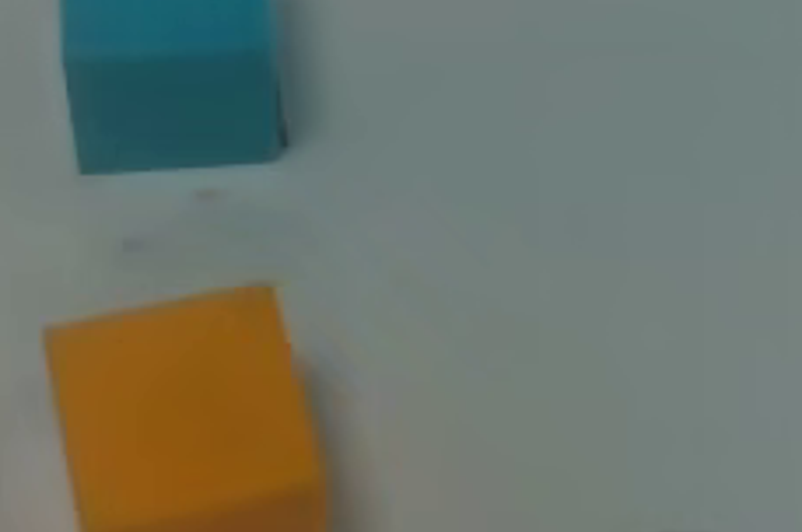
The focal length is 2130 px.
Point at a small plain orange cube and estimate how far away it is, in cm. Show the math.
Pixel: (190, 449)
Opposite edges: (73, 480), (313, 431)
Size in pixels = √((313 - 73)² + (480 - 431)²) = 245 px
Real size ≈ 4.0 cm
Depth = focal length × real size / size in pixels = 2130 × 4.0 / 245 = 34.8 cm
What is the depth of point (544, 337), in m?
0.423
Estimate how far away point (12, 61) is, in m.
0.455
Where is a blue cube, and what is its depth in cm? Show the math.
Pixel: (169, 12)
Opposite edges: (65, 39), (271, 22)
Size in pixels = √((271 - 65)² + (39 - 22)²) = 207 px
Real size ≈ 3.9 cm
Depth = focal length × real size / size in pixels = 2130 × 3.9 / 207 = 40.1 cm
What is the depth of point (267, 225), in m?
0.435
